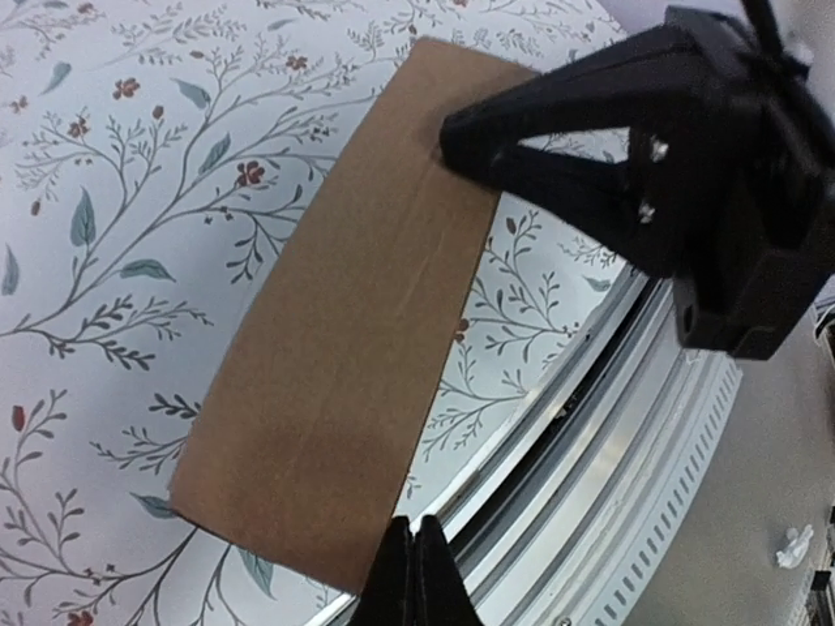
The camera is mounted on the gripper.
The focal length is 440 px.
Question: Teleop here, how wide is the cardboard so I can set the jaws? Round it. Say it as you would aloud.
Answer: Five centimetres

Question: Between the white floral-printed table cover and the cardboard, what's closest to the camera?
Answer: The cardboard

